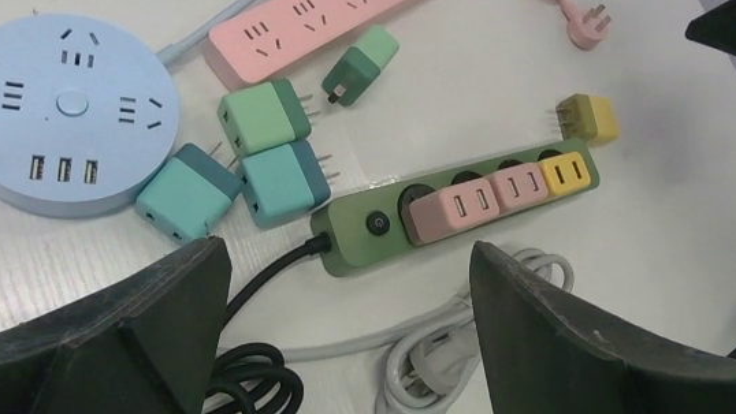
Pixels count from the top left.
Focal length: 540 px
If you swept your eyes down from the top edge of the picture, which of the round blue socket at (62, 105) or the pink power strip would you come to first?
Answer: The pink power strip.
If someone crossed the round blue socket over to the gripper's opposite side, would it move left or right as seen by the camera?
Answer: Right.
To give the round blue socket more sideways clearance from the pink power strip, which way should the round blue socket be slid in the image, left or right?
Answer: Left.
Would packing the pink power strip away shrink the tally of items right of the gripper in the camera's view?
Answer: No.
